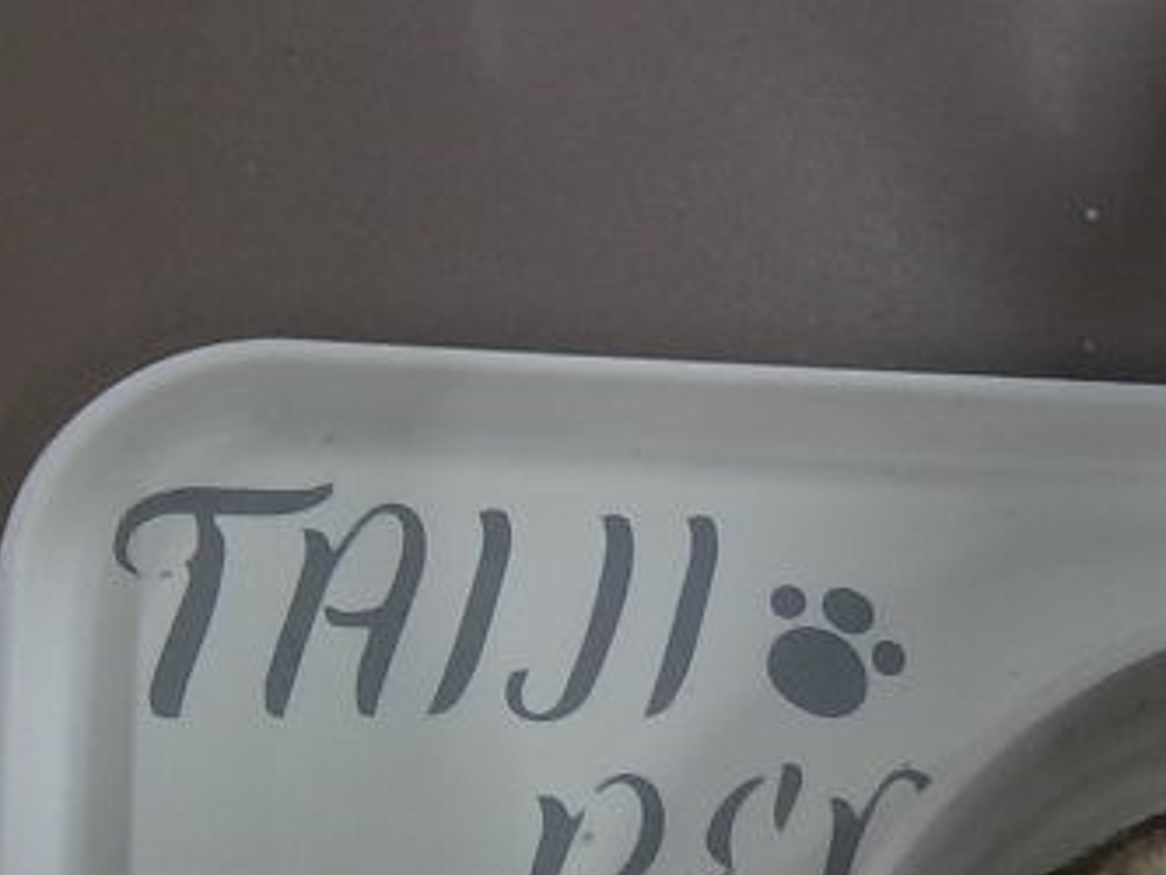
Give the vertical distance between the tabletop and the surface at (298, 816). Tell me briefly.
Relative to the tabletop, the height of the surface at (298, 816) is 0.00 m.
